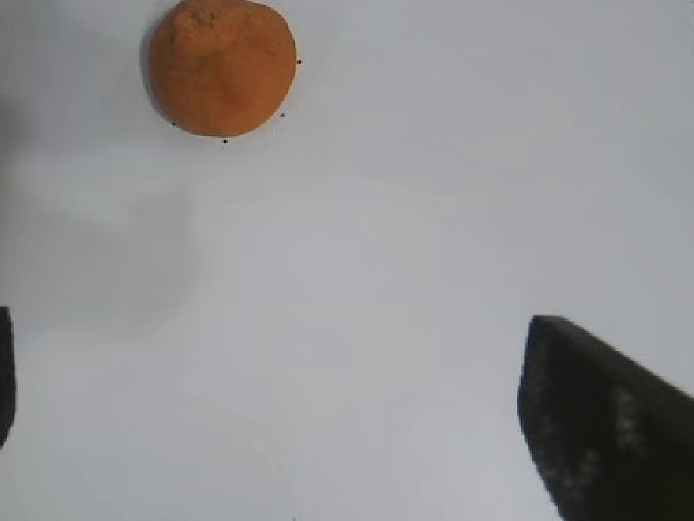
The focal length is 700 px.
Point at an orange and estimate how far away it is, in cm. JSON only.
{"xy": [221, 66], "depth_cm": 37.9}
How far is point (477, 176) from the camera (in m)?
0.419
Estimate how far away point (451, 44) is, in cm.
43.9
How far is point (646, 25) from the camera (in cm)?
44.1
